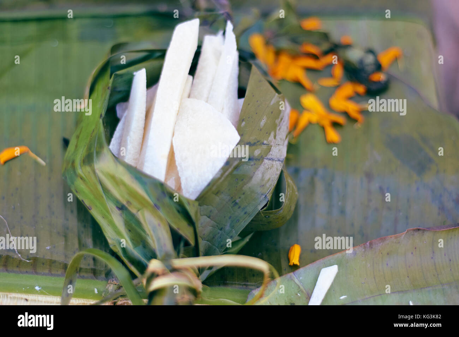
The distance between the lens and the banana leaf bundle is 8.0 inches.
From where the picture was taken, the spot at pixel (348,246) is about 9.8 inches away.
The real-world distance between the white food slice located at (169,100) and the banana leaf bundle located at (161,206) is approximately 2.2 inches.
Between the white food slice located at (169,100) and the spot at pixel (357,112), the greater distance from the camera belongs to the spot at pixel (357,112).
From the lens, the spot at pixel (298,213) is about 9.9 inches away.
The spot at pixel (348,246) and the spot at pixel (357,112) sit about 3.1 inches from each other.
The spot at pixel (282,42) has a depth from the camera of 10.5 inches.
